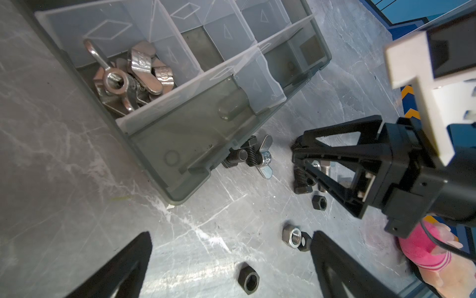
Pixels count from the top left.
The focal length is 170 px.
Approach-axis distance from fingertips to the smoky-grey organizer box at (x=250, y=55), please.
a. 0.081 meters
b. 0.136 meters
b
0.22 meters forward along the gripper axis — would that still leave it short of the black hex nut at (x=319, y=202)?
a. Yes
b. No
b
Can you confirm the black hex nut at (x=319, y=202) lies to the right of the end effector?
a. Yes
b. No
a
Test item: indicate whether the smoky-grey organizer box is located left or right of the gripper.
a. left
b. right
b
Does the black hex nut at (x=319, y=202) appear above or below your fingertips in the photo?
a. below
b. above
b
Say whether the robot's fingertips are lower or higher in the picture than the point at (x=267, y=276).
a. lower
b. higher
b
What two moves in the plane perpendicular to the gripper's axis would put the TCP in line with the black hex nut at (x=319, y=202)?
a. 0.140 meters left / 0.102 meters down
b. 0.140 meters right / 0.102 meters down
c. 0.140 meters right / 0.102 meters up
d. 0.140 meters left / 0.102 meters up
b
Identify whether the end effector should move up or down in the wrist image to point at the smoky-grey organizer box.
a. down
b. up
b
